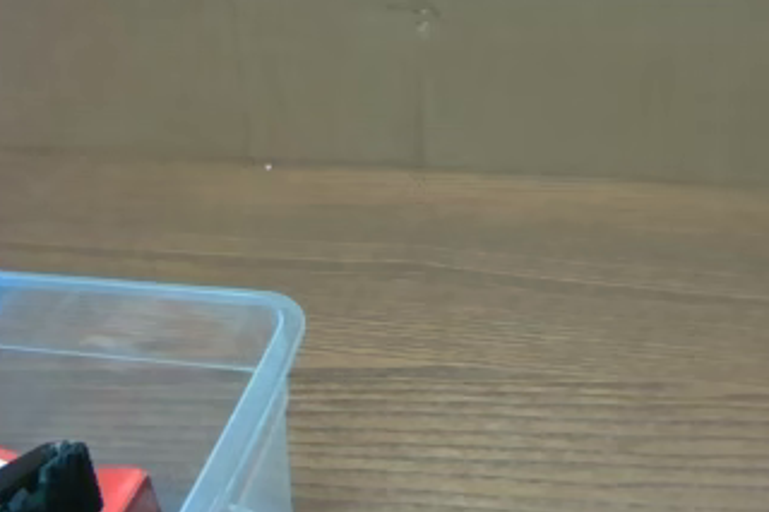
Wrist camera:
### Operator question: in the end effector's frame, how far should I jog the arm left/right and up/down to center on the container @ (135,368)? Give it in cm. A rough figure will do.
13 to the left, 12 down

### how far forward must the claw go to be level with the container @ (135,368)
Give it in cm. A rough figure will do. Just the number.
18

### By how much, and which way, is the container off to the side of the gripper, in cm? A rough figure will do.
13 to the left

